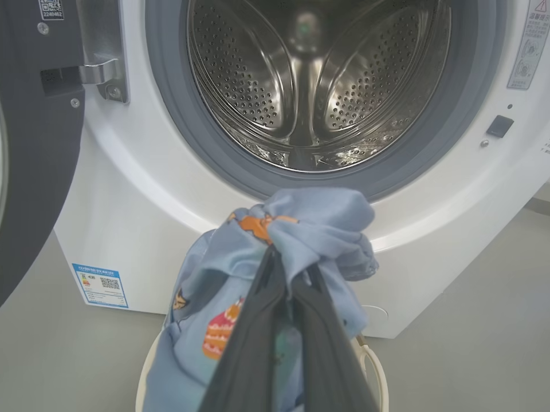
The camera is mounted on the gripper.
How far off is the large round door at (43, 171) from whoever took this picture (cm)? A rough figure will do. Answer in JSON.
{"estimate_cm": 23}
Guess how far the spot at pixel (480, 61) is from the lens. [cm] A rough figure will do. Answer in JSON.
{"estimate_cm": 24}
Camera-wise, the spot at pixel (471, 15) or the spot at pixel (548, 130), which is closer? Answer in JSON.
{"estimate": "spot at pixel (471, 15)"}
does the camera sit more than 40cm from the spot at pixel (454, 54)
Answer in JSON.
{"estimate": false}
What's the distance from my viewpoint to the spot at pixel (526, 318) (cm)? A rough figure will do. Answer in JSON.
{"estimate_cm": 70}
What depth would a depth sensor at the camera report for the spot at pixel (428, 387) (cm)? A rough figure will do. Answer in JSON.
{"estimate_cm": 51}
